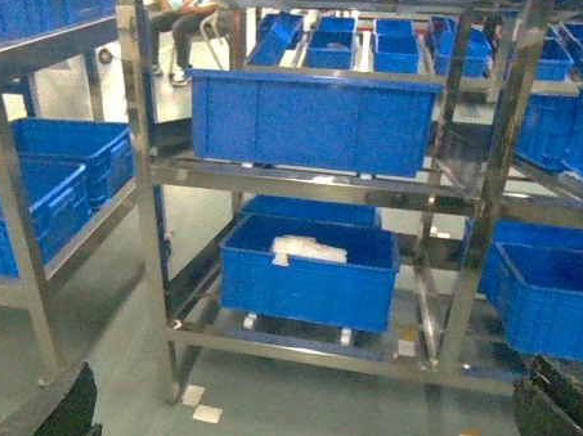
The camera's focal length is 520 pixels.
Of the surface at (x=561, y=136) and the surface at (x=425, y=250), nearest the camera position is the surface at (x=561, y=136).
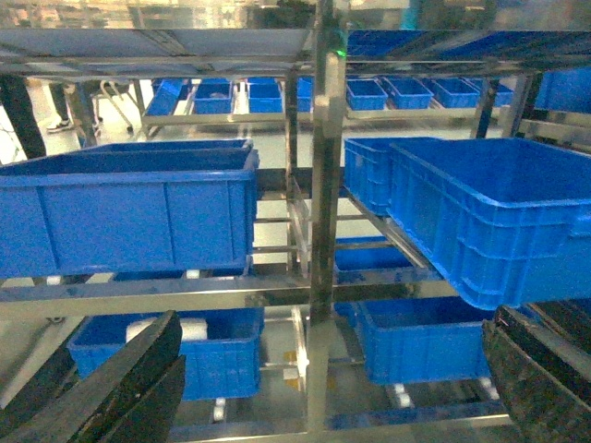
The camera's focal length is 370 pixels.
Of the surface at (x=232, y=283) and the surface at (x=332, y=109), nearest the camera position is the surface at (x=332, y=109).
